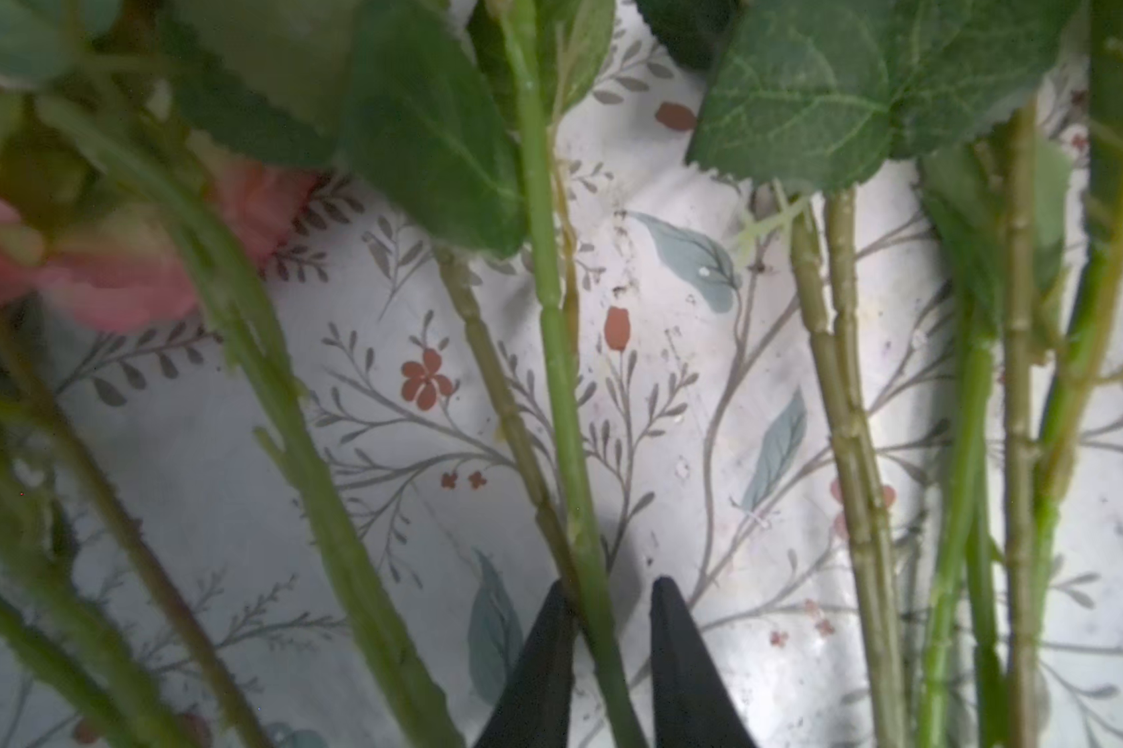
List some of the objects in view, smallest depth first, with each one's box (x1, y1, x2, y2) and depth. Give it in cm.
- green flower stem: [1003, 100, 1041, 748], 8.6 cm
- green flower stem: [966, 455, 1009, 748], 9.6 cm
- green flower stem: [917, 293, 993, 748], 9.7 cm
- green flower stem: [790, 210, 908, 748], 9.8 cm
- green flower stem: [549, 127, 581, 373], 10.9 cm

